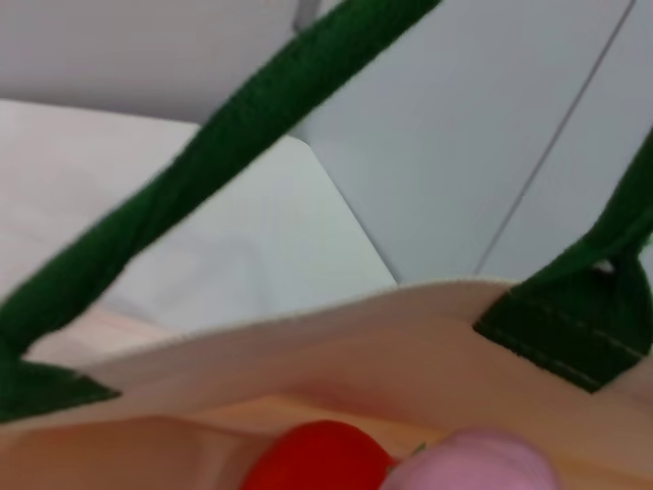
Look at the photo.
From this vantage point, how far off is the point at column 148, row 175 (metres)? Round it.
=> 0.49 m
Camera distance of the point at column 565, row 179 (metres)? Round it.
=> 0.39 m
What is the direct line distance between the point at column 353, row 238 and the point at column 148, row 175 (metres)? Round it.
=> 0.17 m
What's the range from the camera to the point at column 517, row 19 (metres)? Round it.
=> 0.41 m
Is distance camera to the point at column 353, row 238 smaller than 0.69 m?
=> Yes
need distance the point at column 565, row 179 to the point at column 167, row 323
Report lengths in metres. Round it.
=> 0.26 m
